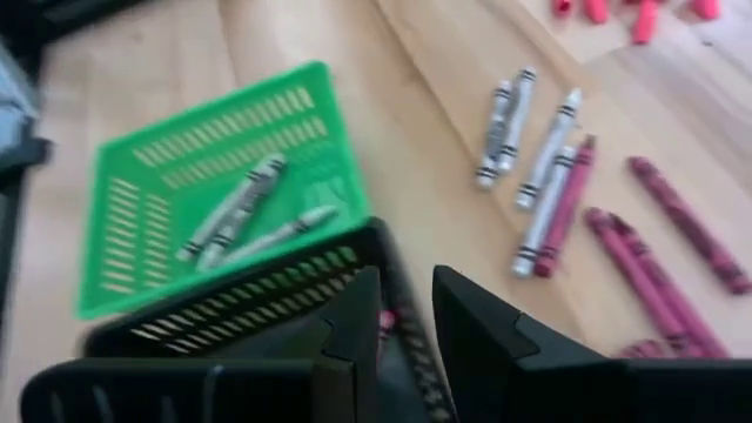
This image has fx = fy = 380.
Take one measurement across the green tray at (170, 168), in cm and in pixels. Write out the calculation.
Real span: about 14.9 cm
Edge pixels: (88, 235), (347, 140)
Span in pixels = sqrt((347 - 88)^2 + (235 - 140)^2) = 276 px
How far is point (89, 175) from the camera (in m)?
0.306
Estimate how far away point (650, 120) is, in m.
0.222
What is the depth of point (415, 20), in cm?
30.5
